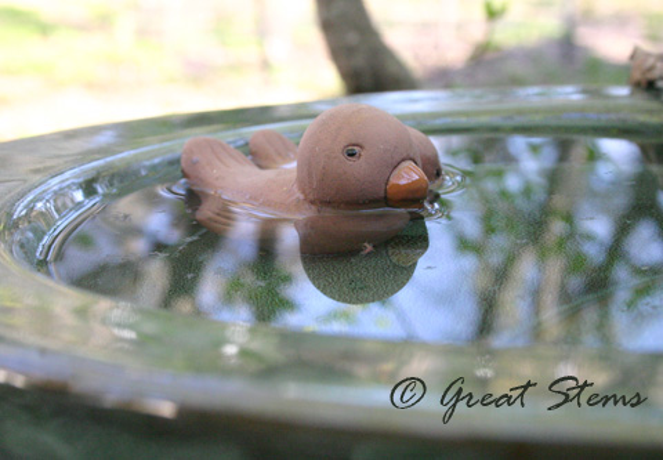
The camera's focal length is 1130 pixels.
The depth of the ceramic bird figurine is 0.42 m.
